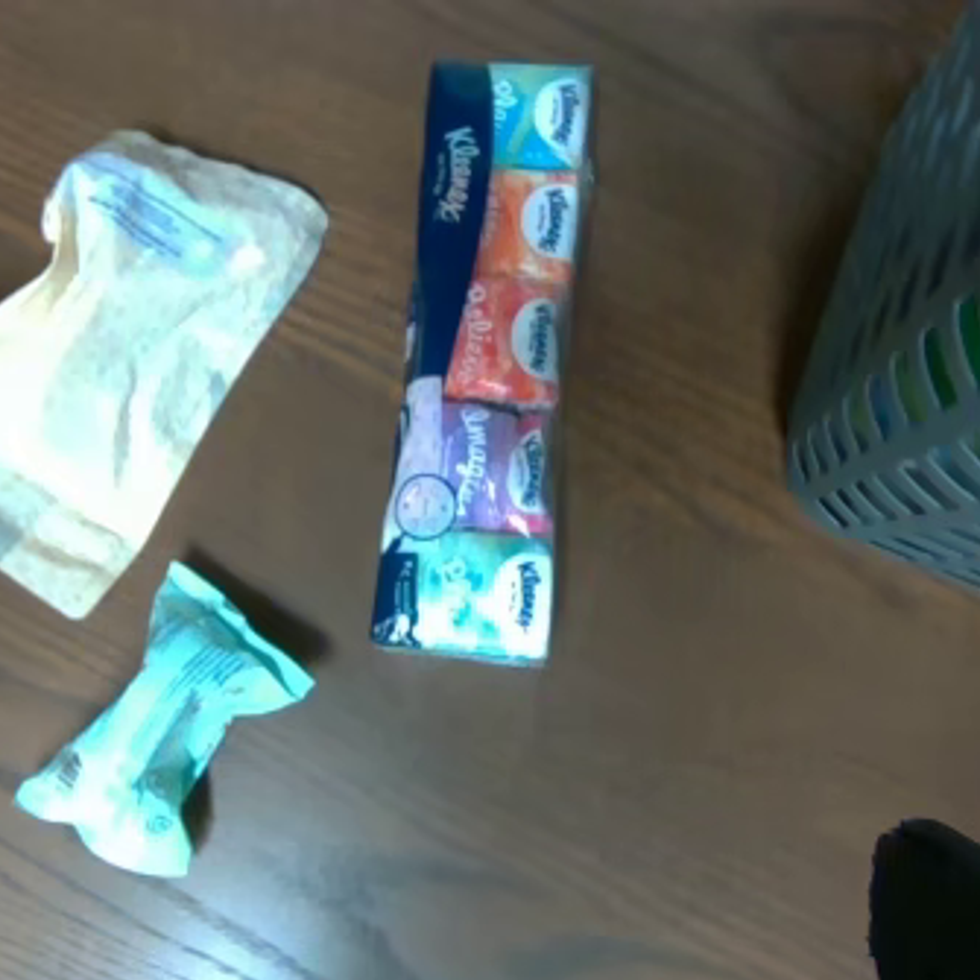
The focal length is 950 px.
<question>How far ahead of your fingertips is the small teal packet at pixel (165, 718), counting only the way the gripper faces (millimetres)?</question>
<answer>248 mm</answer>
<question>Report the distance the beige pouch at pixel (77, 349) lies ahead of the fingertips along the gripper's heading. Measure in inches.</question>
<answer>13.5 in</answer>
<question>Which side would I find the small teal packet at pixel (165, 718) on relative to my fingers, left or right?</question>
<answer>Left</answer>
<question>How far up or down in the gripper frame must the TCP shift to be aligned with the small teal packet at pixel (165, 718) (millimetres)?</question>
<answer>172 mm down</answer>
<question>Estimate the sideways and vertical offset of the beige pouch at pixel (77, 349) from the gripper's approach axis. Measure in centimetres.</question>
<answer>15.2 cm to the left and 4.3 cm down</answer>
